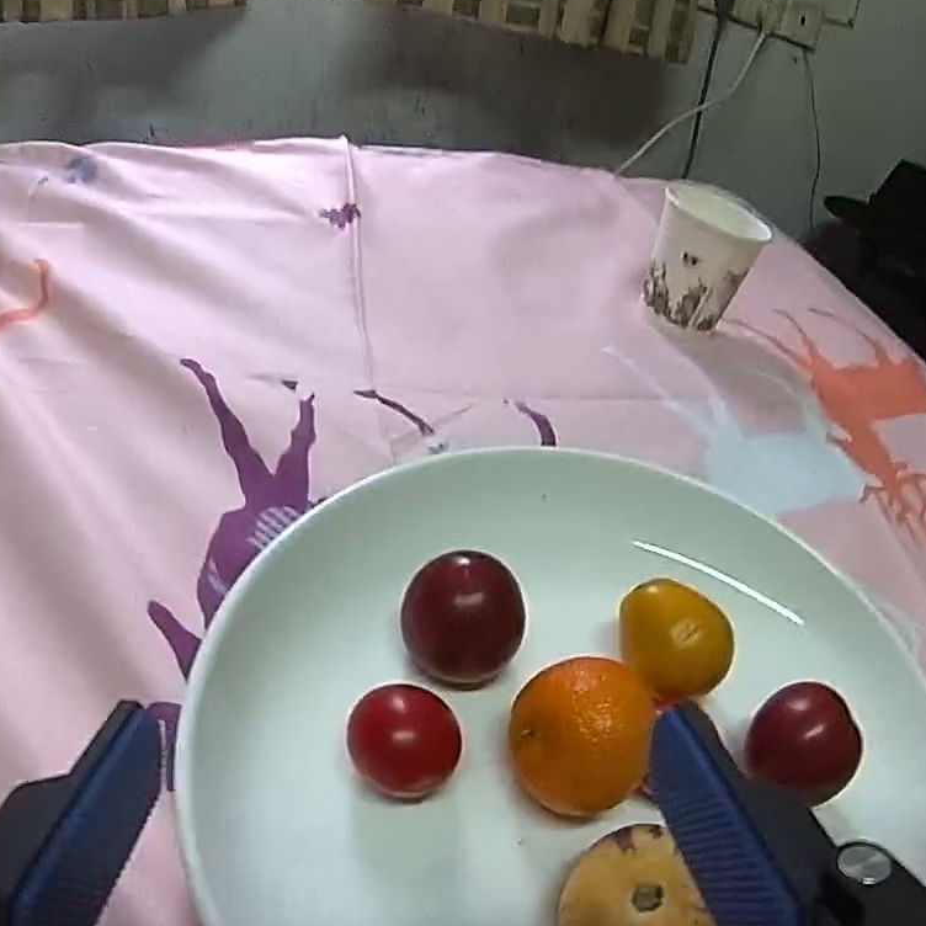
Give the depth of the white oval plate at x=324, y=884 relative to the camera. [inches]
7.3

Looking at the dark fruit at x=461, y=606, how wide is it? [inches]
1.6

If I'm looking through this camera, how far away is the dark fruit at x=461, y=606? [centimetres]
22.6

